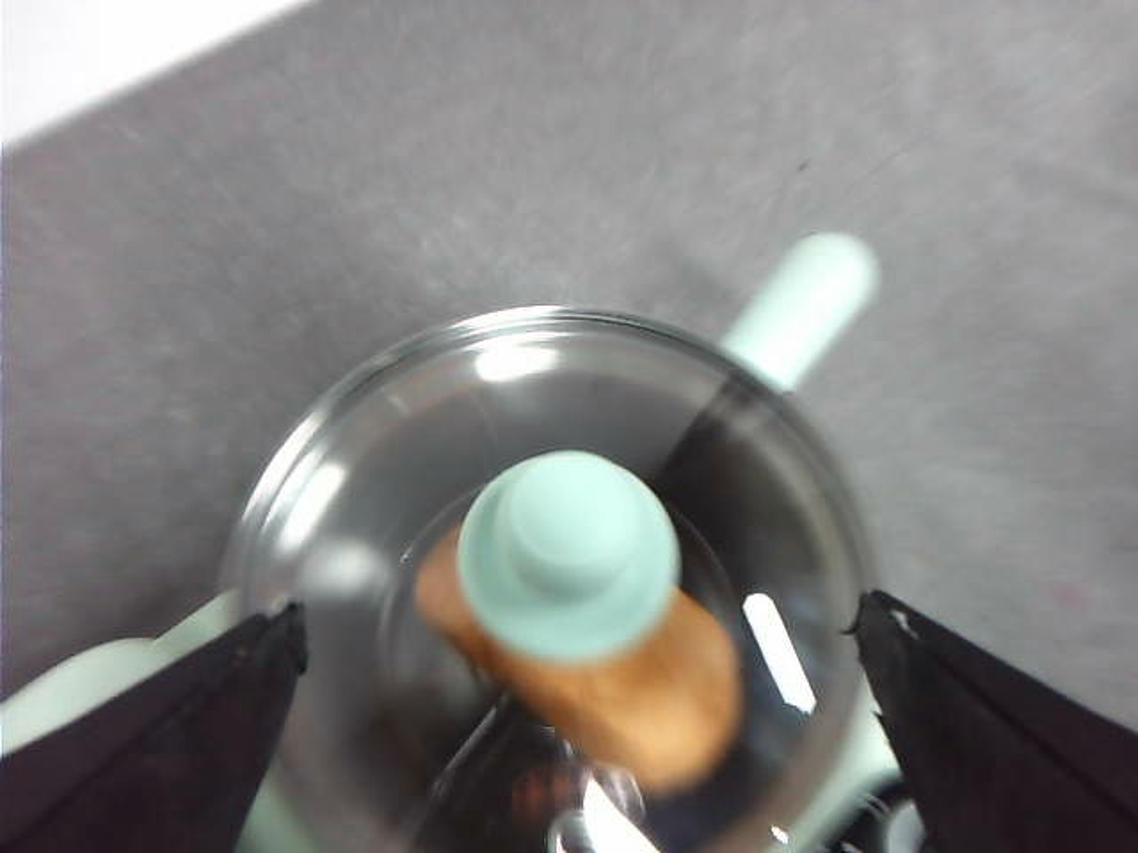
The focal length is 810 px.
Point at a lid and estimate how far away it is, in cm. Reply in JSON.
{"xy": [566, 391], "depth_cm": 24.1}
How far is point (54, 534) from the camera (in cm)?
34.5
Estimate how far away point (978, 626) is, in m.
0.35
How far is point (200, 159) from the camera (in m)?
0.44
